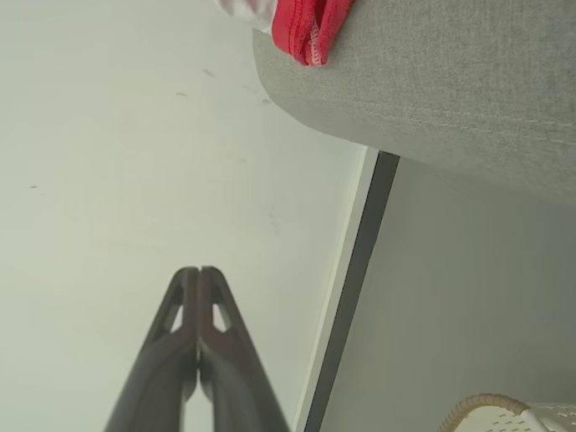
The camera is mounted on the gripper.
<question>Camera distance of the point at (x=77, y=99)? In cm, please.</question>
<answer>54.9 centimetres</answer>
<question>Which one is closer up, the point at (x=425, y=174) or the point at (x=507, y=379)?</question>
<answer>the point at (x=507, y=379)</answer>
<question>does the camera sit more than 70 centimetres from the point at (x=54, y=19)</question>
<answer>no</answer>
